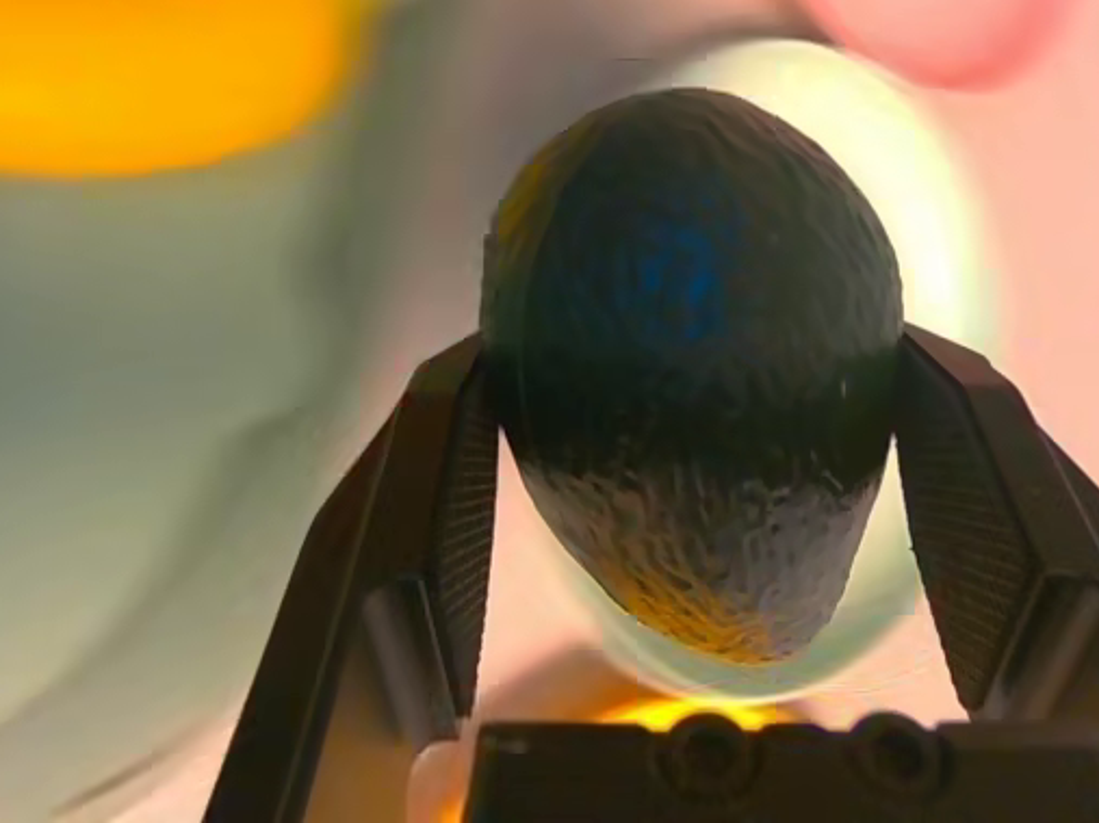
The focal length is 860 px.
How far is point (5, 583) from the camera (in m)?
0.166
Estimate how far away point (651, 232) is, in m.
0.097
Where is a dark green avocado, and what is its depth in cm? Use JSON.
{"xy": [692, 286], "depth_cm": 9.5}
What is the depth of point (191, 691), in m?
0.183
